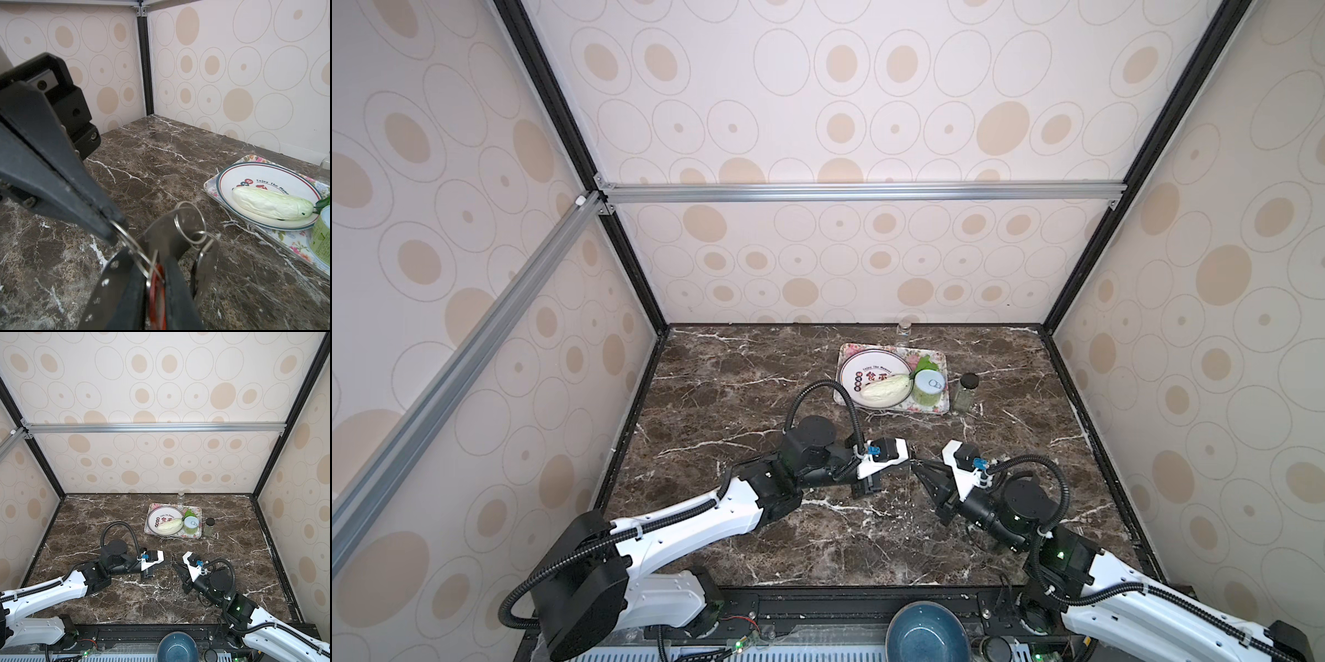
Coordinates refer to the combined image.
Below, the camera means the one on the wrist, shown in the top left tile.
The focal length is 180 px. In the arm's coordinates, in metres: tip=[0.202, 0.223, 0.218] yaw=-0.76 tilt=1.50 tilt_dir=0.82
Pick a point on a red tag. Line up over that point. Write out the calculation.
Red tag: at (157, 286)
Where the gripper would land: (155, 268)
Error right in the picture ≈ 0.001 m
Error up in the picture ≈ -0.014 m
Picture right, in the arm's axes = (cos(yaw), sin(yaw)) = (cos(-0.76), sin(-0.76)) = (0.725, -0.689)
Picture up, in the arm's axes = (-sin(yaw), cos(yaw)) = (0.689, 0.725)
Move = error right × picture right + error up × picture up = 0.001 × (0.725, -0.689) + (-0.014) × (0.689, 0.725) = (-0.009, -0.011) m
Target = tip + move = (0.202, 0.223) + (-0.009, -0.011) = (0.193, 0.212) m
Length of the move = √((-0.009)² + (-0.011)²) = 0.014 m
Lined up to begin with (within 0.02 m)? 0.014 < 0.02, so yes
